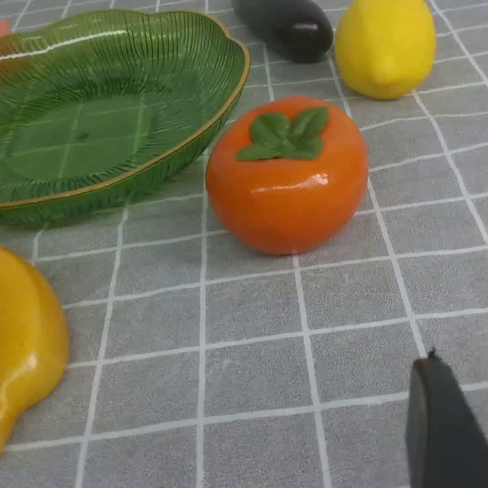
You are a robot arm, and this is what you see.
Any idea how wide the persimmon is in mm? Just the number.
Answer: 82
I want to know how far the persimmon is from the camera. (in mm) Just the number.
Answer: 281
